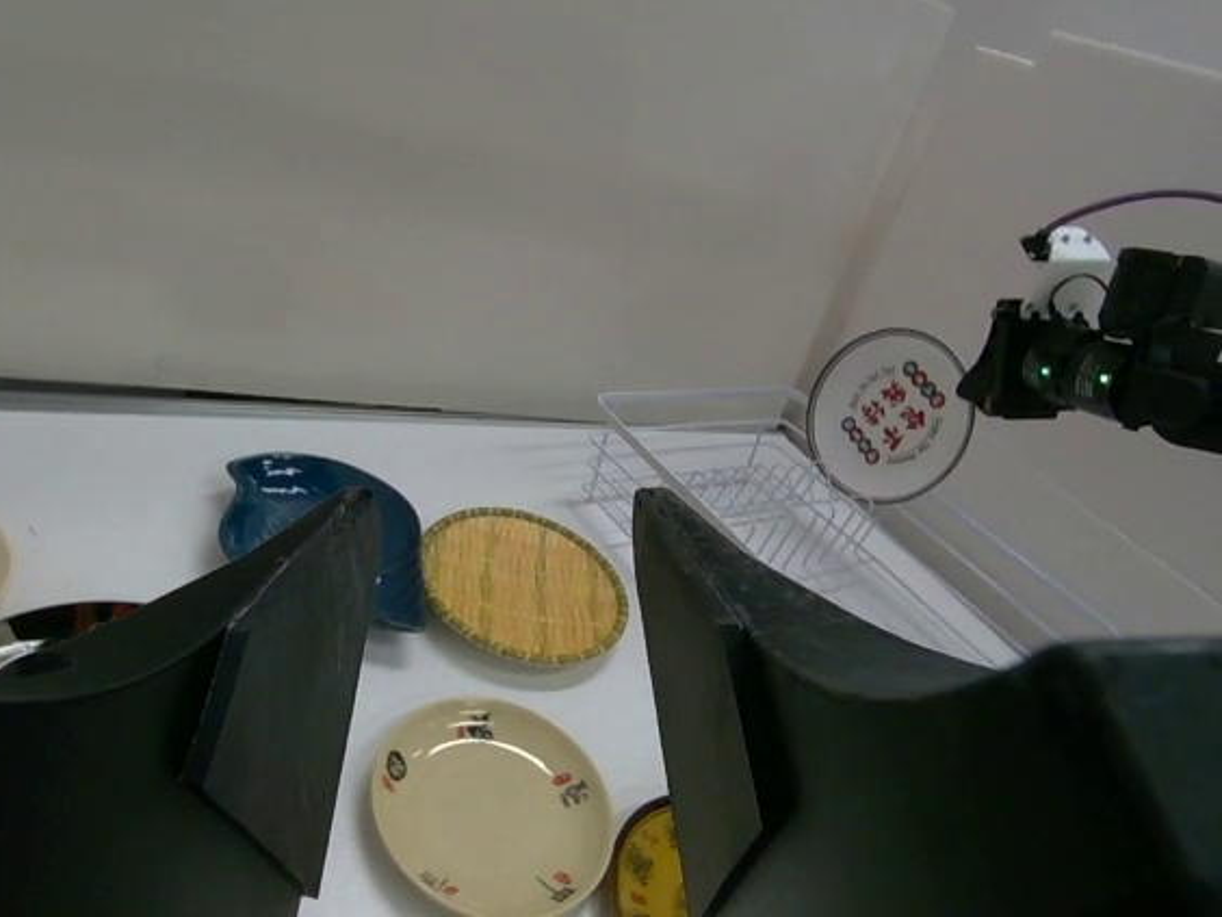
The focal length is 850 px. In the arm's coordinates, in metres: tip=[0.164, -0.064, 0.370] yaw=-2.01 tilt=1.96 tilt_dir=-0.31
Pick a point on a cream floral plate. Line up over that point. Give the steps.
Cream floral plate: at (492, 807)
Going straight down, the gripper lands: below the picture
Error right in the picture ≈ 0.091 m
Error up in the picture ≈ 0.220 m
Picture right, in the arm's axes = (cos(yaw), sin(yaw)) = (cos(-2.01), sin(-2.01)) = (-0.425, -0.905)
Picture up, in the arm's axes = (-sin(yaw), cos(yaw)) = (0.905, -0.425)
Move = error right × picture right + error up × picture up = 0.091 × (-0.425, -0.905) + 0.220 × (0.905, -0.425) = (0.160, -0.176) m
New position = tip + move = (0.164, -0.064) + (0.160, -0.176) = (0.324, -0.240) m
Distance to move = √(0.160² + (-0.176)²) = 0.238 m
Lined up to begin with (within 0.02 m)? 0.238 ≥ 0.02, so no
